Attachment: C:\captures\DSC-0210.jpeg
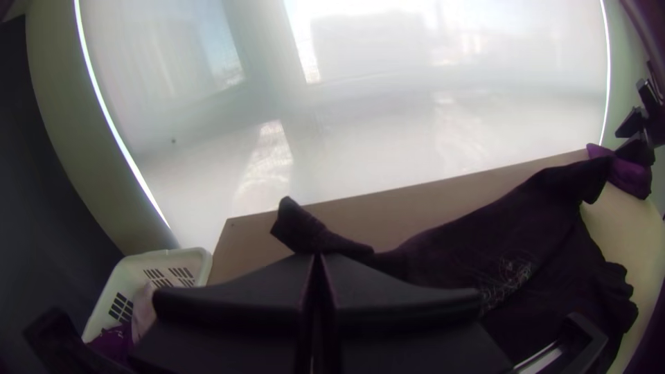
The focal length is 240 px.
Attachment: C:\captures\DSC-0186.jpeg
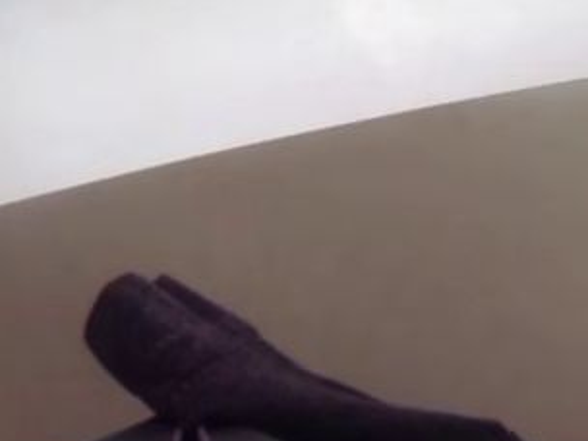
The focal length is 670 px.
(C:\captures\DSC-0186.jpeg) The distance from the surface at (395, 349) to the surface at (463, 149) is 0.173 meters.
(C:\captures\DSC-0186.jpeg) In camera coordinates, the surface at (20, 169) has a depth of 0.570 meters.
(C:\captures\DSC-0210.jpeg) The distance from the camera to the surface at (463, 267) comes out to 0.272 meters.
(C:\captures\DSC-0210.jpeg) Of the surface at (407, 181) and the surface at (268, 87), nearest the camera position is the surface at (268, 87).
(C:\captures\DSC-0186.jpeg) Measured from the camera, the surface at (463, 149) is 0.483 meters away.
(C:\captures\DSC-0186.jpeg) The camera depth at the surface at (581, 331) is 0.397 meters.
